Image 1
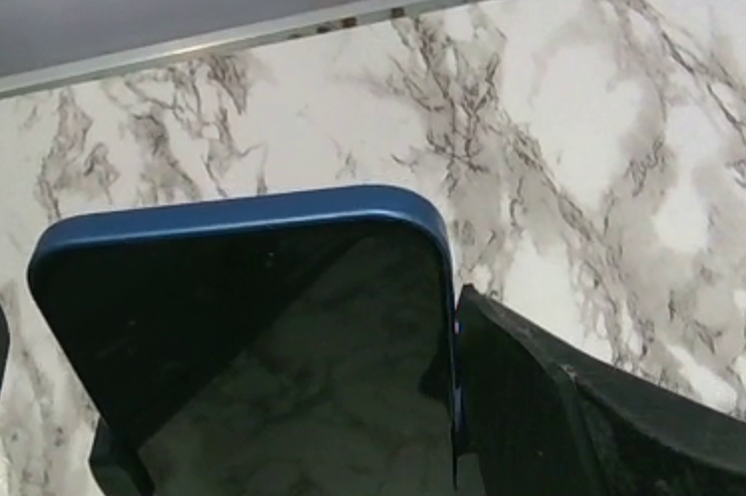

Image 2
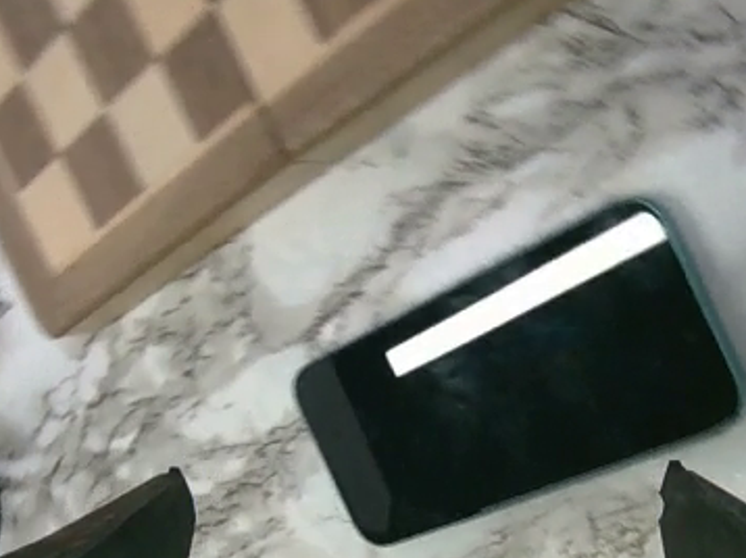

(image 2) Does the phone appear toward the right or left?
right

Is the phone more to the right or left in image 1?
left

